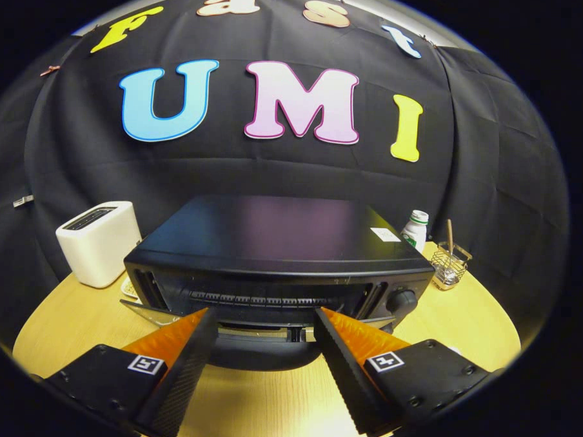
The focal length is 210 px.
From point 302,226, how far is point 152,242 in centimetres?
17.7

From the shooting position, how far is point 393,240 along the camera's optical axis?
0.240 m

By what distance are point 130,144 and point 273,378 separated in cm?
76.4

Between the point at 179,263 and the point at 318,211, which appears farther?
the point at 318,211

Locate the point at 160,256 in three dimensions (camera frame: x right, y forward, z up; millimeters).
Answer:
(-122, 168, -40)

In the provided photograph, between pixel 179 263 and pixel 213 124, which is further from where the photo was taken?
pixel 213 124

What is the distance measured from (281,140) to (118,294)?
627 millimetres

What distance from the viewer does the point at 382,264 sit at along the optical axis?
189 millimetres

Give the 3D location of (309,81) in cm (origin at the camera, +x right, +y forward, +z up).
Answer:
(7.2, 53.3, 49.7)

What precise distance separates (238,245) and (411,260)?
0.606 ft

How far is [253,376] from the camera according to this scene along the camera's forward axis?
0.205m

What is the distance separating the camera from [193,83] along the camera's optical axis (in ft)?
1.505

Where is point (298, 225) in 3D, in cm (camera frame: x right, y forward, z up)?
(0.9, 26.1, -1.0)

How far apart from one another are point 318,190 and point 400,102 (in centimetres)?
54.1

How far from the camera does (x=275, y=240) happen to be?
0.219 meters

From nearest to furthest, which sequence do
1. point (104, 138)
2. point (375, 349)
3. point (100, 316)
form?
point (375, 349) → point (100, 316) → point (104, 138)

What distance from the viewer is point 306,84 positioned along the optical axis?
0.536 metres

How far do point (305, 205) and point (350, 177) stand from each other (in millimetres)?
415

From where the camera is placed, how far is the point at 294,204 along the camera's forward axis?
0.340 metres

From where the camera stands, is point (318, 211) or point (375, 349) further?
point (318, 211)

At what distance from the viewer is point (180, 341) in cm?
8.4

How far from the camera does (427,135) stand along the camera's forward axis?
69.1 centimetres

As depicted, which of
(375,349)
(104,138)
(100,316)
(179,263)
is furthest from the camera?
(104,138)
